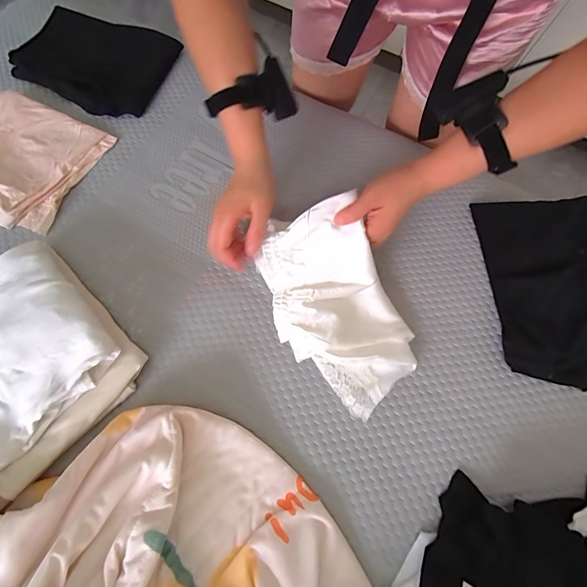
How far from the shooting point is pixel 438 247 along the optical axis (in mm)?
516

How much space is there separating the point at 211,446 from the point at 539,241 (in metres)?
0.52

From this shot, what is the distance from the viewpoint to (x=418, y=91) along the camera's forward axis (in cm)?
53.0

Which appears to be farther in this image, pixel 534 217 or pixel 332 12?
pixel 534 217

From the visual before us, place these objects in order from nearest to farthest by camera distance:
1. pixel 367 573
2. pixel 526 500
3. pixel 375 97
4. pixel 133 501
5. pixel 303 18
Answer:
pixel 133 501, pixel 367 573, pixel 526 500, pixel 303 18, pixel 375 97

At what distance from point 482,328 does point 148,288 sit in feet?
1.49

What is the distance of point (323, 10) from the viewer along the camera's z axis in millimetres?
464

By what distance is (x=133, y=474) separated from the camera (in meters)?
0.34

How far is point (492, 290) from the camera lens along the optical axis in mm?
501

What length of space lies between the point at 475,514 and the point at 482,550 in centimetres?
3.1

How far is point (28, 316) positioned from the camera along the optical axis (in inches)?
14.25

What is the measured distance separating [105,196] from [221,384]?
32.9 cm

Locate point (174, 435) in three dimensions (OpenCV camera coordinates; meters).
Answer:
(-0.127, 0.146, 0.366)

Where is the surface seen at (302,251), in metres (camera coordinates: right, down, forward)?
(0.008, -0.055, 0.426)

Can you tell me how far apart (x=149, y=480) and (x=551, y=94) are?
20.88 inches

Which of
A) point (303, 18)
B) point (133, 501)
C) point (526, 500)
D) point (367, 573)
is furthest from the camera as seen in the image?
point (303, 18)

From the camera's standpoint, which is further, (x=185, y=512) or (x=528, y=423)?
(x=528, y=423)

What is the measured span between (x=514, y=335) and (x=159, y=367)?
0.45 metres

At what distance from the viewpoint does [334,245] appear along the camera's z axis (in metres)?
0.42

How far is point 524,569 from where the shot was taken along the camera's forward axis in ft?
1.18

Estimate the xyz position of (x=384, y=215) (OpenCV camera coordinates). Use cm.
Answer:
(10.1, -9.1, 39.1)

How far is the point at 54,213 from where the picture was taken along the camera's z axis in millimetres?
457

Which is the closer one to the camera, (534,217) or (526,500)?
(526,500)
